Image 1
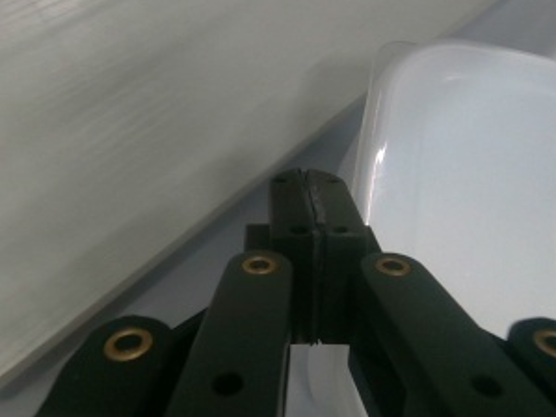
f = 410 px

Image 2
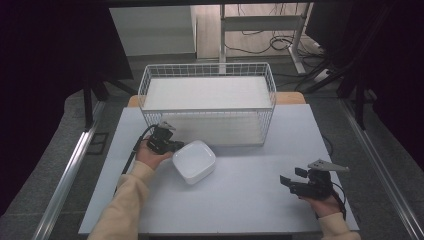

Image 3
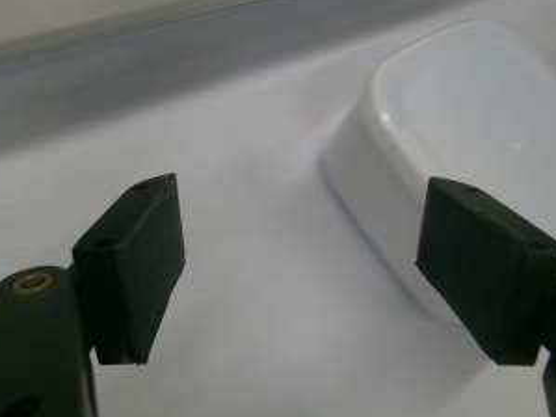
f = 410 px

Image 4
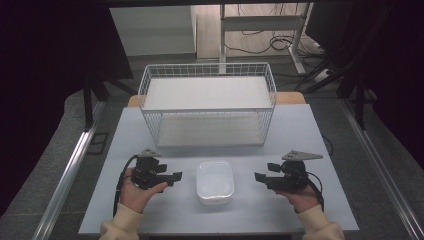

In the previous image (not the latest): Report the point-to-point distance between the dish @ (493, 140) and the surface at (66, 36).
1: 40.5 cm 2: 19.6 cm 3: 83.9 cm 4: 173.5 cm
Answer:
2
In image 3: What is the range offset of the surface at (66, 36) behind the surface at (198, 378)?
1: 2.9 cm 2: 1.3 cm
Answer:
1
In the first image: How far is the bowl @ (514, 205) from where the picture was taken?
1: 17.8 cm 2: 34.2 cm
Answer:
1
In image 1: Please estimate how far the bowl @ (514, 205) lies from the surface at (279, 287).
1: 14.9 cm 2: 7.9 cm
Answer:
1
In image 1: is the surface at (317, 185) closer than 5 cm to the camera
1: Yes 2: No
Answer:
2
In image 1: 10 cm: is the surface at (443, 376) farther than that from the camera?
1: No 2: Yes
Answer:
1
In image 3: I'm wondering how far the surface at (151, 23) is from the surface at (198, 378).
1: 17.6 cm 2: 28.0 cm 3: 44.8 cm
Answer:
1
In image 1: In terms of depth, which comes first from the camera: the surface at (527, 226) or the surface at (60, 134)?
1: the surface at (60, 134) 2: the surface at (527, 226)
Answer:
1
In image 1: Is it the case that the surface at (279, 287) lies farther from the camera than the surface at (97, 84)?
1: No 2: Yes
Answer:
1
